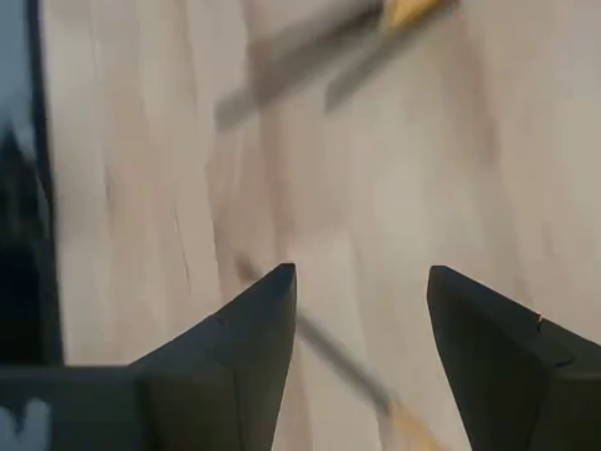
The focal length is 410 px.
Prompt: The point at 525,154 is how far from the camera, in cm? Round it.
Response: Roughly 21 cm.

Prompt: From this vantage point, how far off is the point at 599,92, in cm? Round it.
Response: Roughly 20 cm.

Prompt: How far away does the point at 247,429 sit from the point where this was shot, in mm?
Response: Roughly 66 mm.

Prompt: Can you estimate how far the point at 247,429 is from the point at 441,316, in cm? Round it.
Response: Roughly 5 cm.

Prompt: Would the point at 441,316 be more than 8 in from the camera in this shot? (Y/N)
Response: N.

